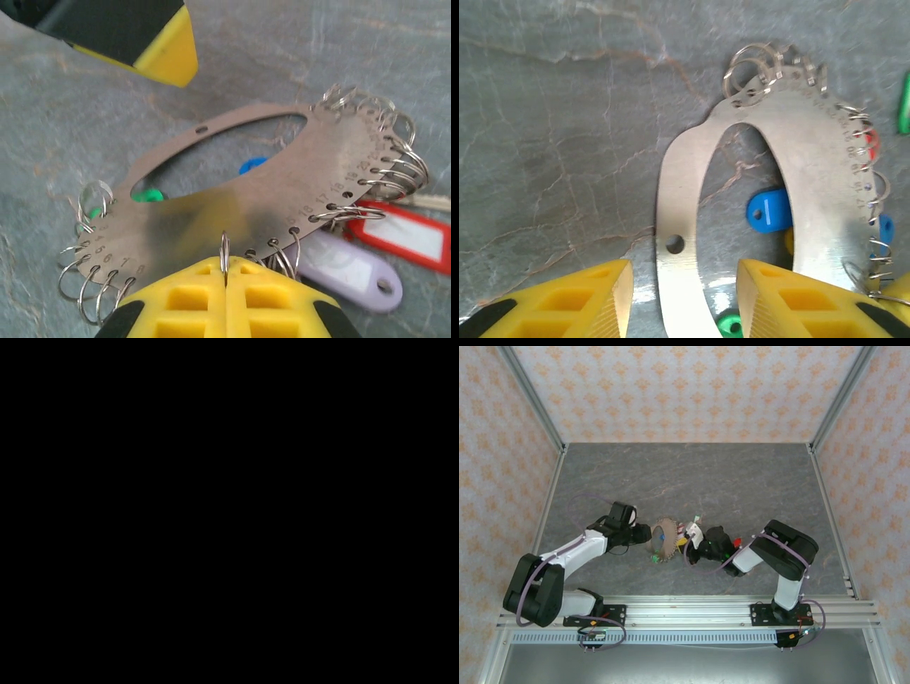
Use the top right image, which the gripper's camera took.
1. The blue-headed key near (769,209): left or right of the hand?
Right, judging by the image.
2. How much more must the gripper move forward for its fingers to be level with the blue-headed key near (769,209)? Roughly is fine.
6 centimetres in the pointing direction.
